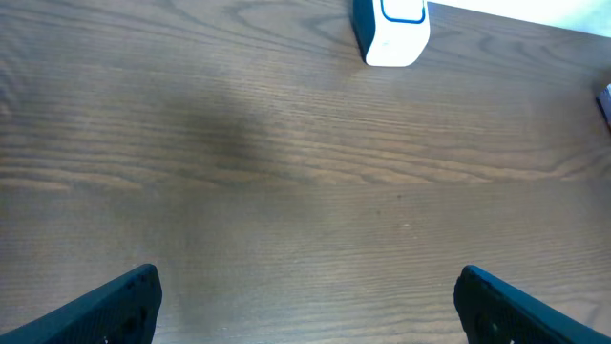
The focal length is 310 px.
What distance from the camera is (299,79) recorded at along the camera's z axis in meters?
0.409

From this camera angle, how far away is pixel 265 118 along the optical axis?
1.221ft

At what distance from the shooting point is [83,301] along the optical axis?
0.068 m

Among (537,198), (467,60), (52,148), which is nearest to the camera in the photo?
(52,148)

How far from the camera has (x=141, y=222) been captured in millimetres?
292

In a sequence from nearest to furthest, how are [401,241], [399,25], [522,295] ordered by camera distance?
[522,295] → [401,241] → [399,25]

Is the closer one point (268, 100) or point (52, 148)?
point (52, 148)

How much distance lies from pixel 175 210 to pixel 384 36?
13.04 inches

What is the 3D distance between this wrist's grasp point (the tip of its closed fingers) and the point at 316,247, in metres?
0.241

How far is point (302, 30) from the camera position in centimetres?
44.4

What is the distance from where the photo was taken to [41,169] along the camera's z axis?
0.283m

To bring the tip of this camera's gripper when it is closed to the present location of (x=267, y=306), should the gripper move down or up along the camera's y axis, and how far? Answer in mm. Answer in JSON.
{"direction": "down", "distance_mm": 94}

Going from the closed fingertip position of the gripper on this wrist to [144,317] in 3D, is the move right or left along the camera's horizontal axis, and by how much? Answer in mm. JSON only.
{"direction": "left", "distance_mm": 45}

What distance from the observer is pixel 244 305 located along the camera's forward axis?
0.955ft

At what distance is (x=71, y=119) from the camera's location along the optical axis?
0.307 metres

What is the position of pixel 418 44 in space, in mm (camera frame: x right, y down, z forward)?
(154, -179, 430)

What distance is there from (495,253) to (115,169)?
45.3 cm

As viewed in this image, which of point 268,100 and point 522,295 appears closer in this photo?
point 522,295

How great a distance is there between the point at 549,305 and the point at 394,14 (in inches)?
16.69

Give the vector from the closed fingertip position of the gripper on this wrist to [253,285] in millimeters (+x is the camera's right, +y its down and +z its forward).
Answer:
(-52, 75, 204)

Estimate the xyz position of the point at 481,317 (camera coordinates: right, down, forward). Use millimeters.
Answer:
(47, 39, 82)

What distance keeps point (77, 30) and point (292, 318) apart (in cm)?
39.1

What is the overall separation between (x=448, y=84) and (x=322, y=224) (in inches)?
12.68

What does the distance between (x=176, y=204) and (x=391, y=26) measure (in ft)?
1.119

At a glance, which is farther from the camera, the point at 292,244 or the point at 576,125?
the point at 576,125

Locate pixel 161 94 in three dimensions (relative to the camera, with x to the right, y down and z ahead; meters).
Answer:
(-0.164, -0.088, 0.345)

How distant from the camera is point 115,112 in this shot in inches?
12.72
